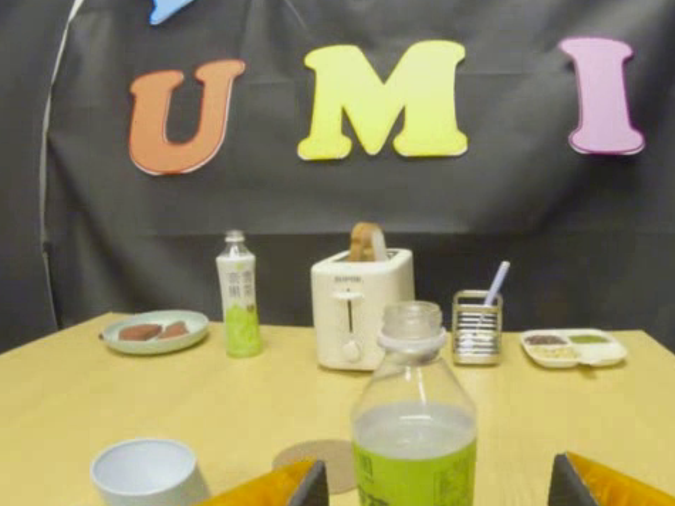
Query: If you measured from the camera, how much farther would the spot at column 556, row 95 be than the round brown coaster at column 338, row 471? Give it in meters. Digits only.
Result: 0.41
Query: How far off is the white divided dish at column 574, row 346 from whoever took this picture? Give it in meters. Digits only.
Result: 0.60
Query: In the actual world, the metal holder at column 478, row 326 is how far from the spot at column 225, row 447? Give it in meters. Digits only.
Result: 0.40
